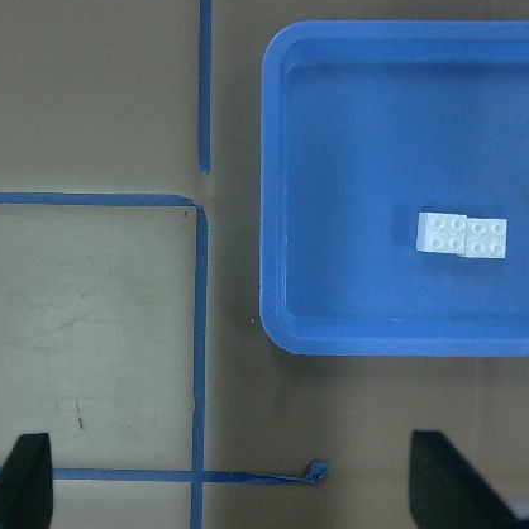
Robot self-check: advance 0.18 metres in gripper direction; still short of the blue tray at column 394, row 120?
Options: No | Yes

Yes

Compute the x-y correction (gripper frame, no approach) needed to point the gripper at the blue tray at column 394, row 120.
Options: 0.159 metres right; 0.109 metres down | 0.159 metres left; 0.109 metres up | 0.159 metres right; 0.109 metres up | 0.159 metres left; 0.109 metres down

0.159 metres right; 0.109 metres up

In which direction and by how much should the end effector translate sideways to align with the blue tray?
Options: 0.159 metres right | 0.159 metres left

0.159 metres right

